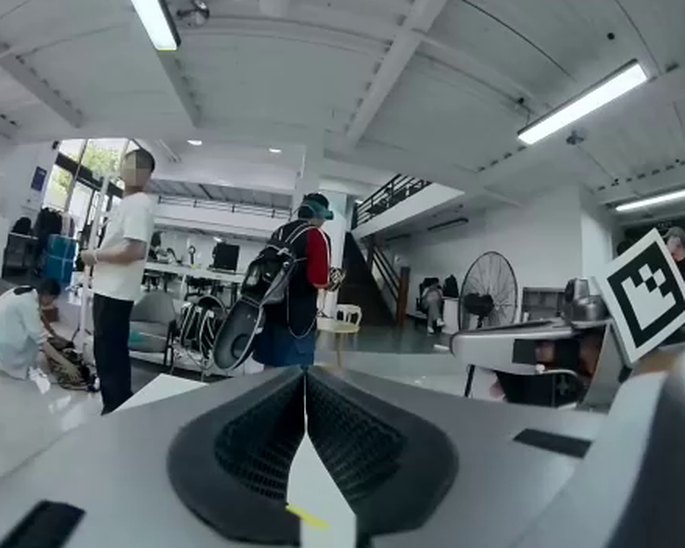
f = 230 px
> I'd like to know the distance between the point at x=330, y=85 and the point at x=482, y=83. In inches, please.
53.9 in
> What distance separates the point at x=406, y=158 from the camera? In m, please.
2.816 m
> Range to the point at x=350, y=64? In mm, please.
1546 mm
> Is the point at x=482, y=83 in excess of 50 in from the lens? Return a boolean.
true
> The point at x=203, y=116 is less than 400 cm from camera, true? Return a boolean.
true
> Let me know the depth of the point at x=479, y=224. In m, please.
4.360 m
